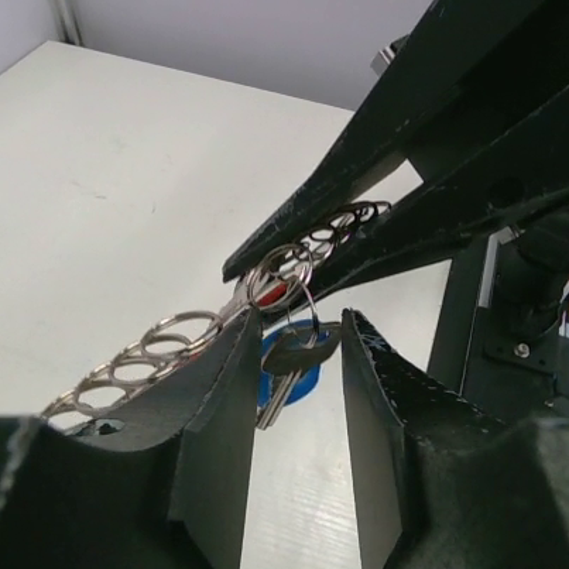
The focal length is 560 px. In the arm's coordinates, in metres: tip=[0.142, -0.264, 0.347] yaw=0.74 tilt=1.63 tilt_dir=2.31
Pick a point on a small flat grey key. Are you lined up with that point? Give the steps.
Small flat grey key: pixel (298, 355)
Going straight down, the gripper lands at: (296, 365)
Offset right in the image ~ 0.000 m
Offset up in the image ~ 0.003 m
Image right, in the arm's axes = (cos(yaw), sin(yaw)) = (cos(0.74), sin(0.74)) = (0.738, 0.674)
Image up, in the arm's axes = (-sin(yaw), cos(yaw)) = (-0.674, 0.738)
Move = offset right * image right + offset up * image up = 0.000 * (0.738, 0.674) + 0.003 * (-0.674, 0.738) = (-0.002, 0.002) m
Goal = tip + move = (0.142, -0.264) + (-0.002, 0.002) = (0.140, -0.262) m
Distance to move = sqrt((-0.002)**2 + 0.002**2) = 0.003 m
Lined up (within 0.02 m)? 0.003 < 0.02, so yes
